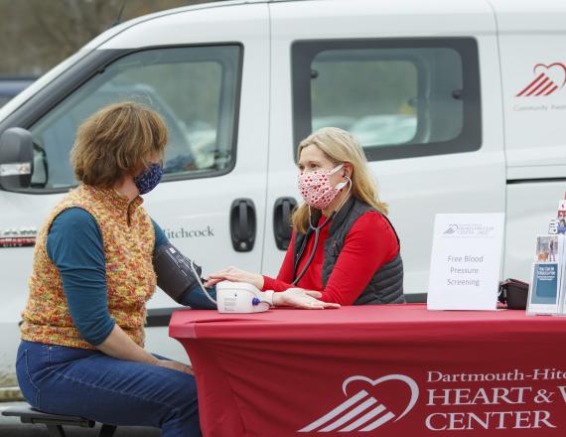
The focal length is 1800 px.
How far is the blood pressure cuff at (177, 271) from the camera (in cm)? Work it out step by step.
Edge pixels: (154, 250), (200, 286)
Real span ≈ 19.7 cm
Span in pixels = √((200 − 154)² + (286 − 250)²) = 58 px
Depth = focal length × real span / span in pixels = 1800 × 19.7 / 58 = 611.4 cm
